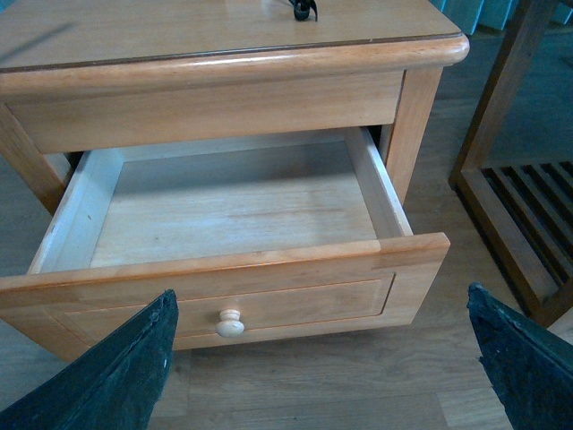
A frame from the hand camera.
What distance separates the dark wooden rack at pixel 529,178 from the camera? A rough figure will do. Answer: Relative to the camera, the dark wooden rack at pixel 529,178 sits at a depth of 32 in.
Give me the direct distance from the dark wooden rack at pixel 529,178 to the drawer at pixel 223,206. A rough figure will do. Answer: The drawer at pixel 223,206 lies at a distance from the dark wooden rack at pixel 529,178 of about 29 in.
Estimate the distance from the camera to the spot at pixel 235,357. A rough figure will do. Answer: Relative to the camera, the spot at pixel 235,357 sits at a depth of 25 in.
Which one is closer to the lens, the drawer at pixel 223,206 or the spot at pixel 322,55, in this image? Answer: Comparing the drawer at pixel 223,206 with the spot at pixel 322,55, the nearer to the camera is the spot at pixel 322,55.
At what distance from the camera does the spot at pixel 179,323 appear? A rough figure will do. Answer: The estimated depth of the spot at pixel 179,323 from the camera is 13 in.
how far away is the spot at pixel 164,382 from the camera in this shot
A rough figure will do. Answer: Along the camera's viewing axis, the spot at pixel 164,382 is 4 in out.
